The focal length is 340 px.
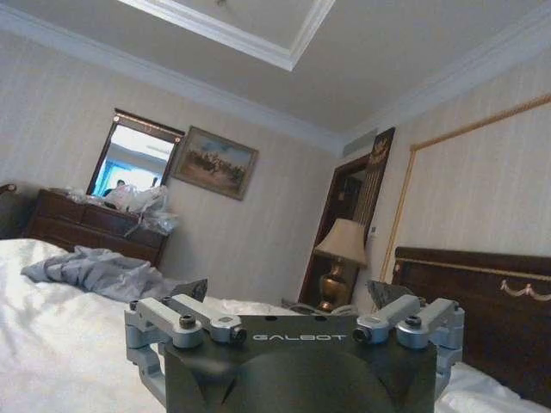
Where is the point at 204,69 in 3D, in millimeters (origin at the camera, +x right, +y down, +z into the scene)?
(-656, -1375, 3299)

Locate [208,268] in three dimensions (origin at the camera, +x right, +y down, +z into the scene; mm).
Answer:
(-650, 612, 3511)

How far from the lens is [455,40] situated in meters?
2.071

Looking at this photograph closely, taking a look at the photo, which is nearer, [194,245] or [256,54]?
[256,54]

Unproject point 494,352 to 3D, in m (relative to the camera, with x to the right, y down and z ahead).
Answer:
(0.909, 0.583, 1.362)

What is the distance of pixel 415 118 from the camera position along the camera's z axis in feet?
8.491

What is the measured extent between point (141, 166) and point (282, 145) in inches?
59.59

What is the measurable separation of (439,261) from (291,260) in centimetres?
203.1

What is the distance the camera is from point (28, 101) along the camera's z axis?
3246mm

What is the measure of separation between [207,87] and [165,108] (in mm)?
500

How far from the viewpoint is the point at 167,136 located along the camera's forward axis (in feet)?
11.436

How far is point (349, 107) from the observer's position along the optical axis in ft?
10.618

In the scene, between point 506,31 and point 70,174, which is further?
point 70,174

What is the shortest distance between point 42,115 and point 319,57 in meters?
2.700

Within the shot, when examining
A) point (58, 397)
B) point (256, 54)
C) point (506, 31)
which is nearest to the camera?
point (58, 397)

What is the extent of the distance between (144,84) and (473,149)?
3.094 meters

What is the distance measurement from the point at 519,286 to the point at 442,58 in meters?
1.608

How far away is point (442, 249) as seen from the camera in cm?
182.5

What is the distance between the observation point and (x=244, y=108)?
3.710 metres

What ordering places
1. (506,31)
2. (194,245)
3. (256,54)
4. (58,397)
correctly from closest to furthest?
(58,397) < (506,31) < (256,54) < (194,245)

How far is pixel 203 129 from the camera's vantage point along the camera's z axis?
359.9 centimetres

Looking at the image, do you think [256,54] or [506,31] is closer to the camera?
[506,31]

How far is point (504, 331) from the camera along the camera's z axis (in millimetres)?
1353
